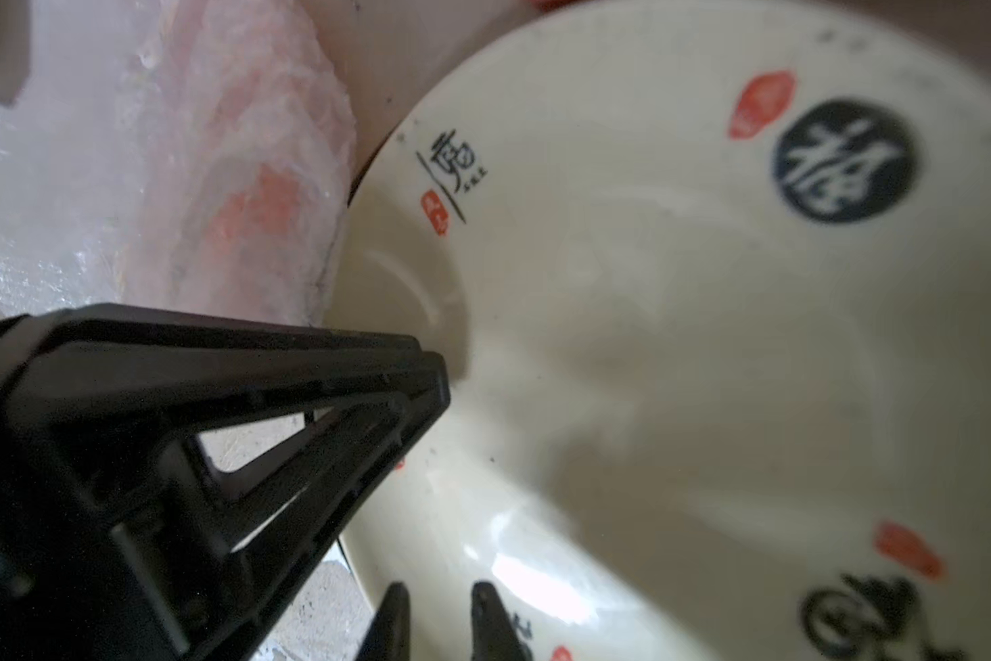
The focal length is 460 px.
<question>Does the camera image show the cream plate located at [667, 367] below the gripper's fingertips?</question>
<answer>No.</answer>
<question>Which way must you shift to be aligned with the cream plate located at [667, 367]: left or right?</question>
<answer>Right.</answer>
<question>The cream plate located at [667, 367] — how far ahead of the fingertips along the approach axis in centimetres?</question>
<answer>2.1 cm.</answer>
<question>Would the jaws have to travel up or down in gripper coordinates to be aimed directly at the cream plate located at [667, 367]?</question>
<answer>Up.</answer>
